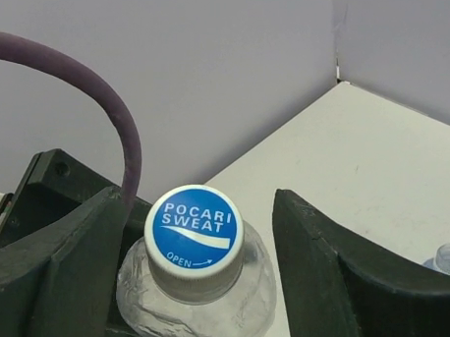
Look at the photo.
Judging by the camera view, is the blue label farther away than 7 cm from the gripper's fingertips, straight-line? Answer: no
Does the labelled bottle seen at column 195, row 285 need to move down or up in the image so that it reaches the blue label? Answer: up
